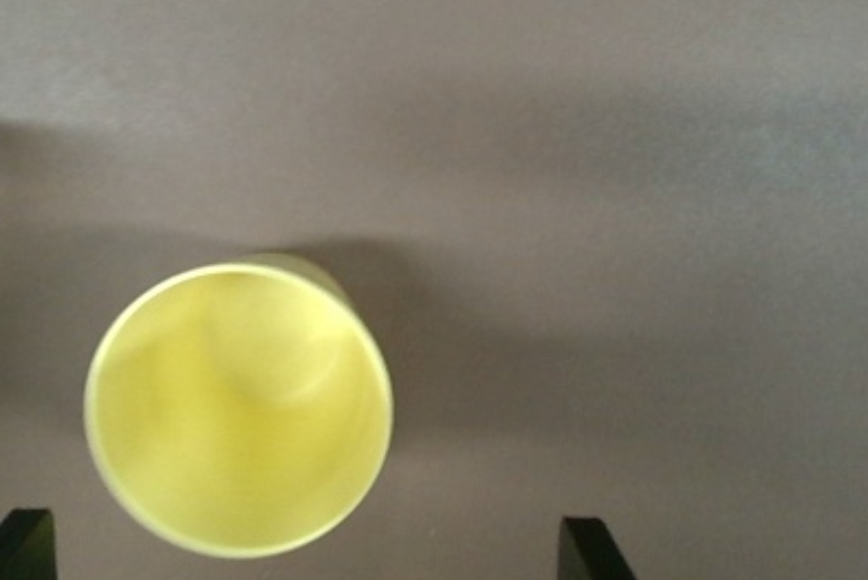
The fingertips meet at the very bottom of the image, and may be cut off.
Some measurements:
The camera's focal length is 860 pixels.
From the lens, the yellow cup is about 29.5 centimetres away.
The left/right displacement of the yellow cup relative to the tool tip is 3.2 centimetres left.
